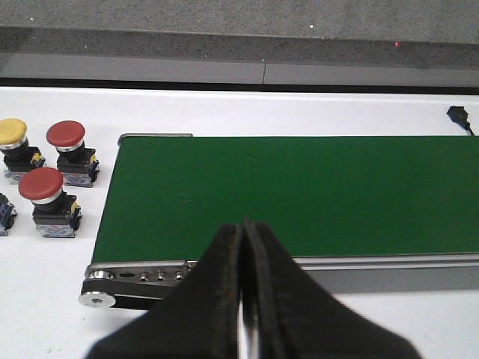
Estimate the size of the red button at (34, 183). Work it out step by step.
True size ≈ 3.8 cm
Opposite edges: (19, 183), (62, 183)
Size in pixels = 62 - 19 = 43 px
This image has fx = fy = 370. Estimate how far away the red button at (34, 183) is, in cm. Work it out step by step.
Distance from the camera = focal length * true size / size in pixels = 370 * 3.8 / 43 = 32.7 cm
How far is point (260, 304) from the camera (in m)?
0.078
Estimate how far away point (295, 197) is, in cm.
35.2
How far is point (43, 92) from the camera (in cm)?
55.0
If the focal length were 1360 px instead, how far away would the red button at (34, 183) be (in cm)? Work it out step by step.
Distance from the camera = focal length * true size / size in pixels = 1360 * 3.8 / 43 = 120.2 cm
